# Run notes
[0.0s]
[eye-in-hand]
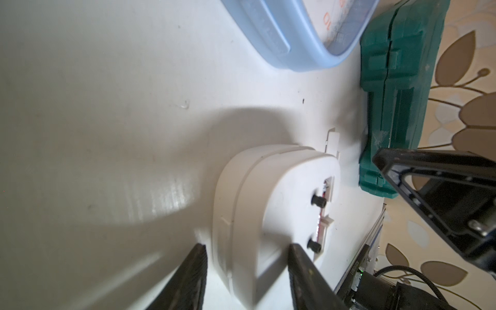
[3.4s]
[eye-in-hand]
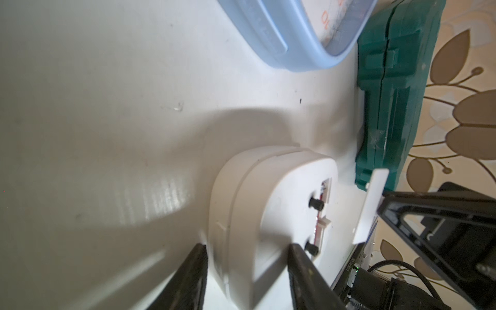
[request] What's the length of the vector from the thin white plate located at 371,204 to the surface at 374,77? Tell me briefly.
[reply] Looks like 14.4 centimeters.
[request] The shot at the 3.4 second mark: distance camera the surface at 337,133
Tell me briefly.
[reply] About 20.8 centimeters from the camera.
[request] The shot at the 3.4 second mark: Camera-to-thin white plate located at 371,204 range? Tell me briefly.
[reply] Estimated at 14.9 centimeters.
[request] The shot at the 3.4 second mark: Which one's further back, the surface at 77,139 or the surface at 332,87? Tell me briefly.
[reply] The farther one is the surface at 332,87.
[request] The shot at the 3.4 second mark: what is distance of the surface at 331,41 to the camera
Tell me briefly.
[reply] Maybe 9.3 centimeters.
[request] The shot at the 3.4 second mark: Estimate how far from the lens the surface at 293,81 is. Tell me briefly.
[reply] Estimated at 12.2 centimeters.
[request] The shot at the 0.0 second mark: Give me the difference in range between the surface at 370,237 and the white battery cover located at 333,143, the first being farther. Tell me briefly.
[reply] 27.1 centimeters behind.
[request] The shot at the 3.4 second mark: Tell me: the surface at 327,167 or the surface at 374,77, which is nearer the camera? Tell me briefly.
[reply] The surface at 327,167 is in front.
